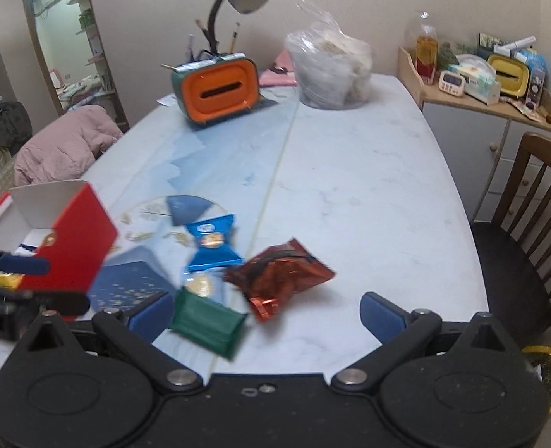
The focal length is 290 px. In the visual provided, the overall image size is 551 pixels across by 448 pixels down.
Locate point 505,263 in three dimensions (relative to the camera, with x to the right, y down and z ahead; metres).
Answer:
(0.654, 0.110, 0.619)

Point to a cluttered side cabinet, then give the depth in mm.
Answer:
[486, 117], 601 mm

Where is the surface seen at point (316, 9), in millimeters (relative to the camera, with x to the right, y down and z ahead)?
(112, -573, 608)

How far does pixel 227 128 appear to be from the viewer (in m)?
0.627

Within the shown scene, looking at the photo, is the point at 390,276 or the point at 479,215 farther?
the point at 479,215

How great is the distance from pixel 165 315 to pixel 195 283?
8.26 inches

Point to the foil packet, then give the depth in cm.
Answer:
(280, 277), 27.5 cm

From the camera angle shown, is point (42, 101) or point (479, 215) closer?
point (479, 215)

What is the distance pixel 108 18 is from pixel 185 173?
1065 mm

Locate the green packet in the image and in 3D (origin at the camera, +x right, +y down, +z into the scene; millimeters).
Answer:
(208, 323), at (-68, 101, 275)

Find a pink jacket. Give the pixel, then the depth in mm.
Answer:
[65,144], 888 mm

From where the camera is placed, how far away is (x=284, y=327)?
28.8 cm

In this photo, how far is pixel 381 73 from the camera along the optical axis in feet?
2.887

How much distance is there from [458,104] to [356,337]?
684mm

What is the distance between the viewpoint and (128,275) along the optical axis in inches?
13.97

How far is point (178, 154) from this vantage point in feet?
1.874

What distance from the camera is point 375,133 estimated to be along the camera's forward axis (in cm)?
55.1

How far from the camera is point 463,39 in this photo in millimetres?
691

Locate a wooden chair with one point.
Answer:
(537,211)

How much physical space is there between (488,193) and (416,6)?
670 mm

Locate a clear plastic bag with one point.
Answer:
(328, 71)

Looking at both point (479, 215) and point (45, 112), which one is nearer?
point (479, 215)

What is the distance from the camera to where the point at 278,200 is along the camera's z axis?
431mm
